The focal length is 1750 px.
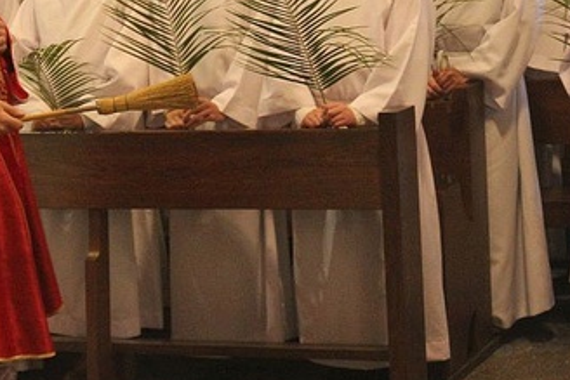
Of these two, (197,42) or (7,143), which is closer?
(7,143)

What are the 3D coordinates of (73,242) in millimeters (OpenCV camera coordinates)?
(-722, 179, 5970)

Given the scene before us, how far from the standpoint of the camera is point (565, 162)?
7.22 metres

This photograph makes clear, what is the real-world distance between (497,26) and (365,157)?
43.8 inches

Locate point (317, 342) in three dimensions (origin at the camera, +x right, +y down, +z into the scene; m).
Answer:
(0.10, 0.49, 5.66)

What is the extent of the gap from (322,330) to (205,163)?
693mm

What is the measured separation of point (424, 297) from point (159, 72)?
120 cm

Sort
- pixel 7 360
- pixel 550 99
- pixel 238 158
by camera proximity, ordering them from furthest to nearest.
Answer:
pixel 550 99 > pixel 238 158 > pixel 7 360

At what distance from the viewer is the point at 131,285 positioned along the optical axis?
234 inches

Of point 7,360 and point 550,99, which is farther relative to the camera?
point 550,99

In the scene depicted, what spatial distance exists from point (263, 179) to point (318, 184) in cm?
18

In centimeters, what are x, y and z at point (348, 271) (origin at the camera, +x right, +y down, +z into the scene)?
(20, 26, 560)

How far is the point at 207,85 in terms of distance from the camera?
5934 millimetres

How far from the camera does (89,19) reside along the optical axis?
6020 millimetres

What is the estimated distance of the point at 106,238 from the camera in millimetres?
5541

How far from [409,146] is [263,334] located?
0.94 metres

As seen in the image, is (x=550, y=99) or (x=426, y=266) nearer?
(x=426, y=266)

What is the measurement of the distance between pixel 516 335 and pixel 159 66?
5.62 ft

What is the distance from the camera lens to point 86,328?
574 cm

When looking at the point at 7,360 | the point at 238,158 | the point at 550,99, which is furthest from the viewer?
the point at 550,99

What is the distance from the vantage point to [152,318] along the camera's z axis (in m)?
6.13

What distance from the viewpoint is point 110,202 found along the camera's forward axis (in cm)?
552

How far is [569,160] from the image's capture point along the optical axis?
23.6 ft
